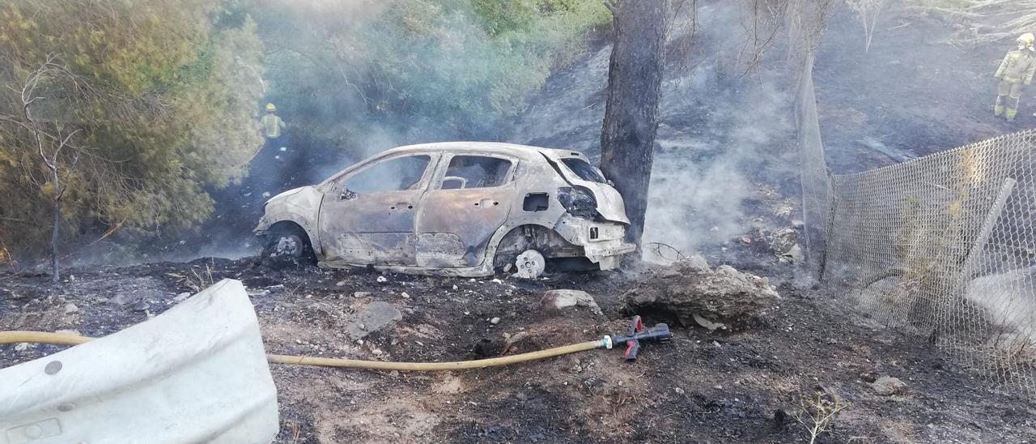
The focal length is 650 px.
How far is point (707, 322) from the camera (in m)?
5.176
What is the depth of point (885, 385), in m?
4.305
